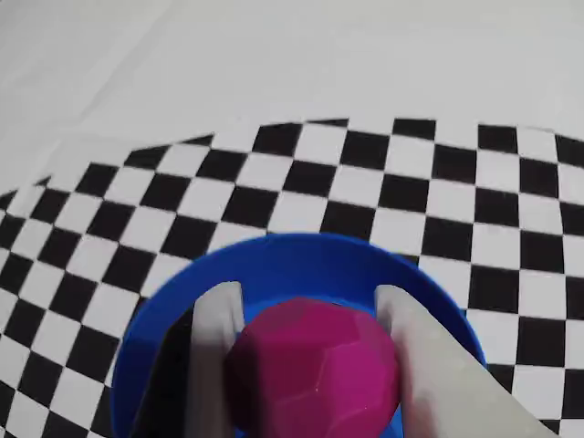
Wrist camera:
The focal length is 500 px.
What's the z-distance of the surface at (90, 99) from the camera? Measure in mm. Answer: 260
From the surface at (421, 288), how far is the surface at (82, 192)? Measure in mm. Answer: 166
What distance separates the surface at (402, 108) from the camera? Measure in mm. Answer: 237
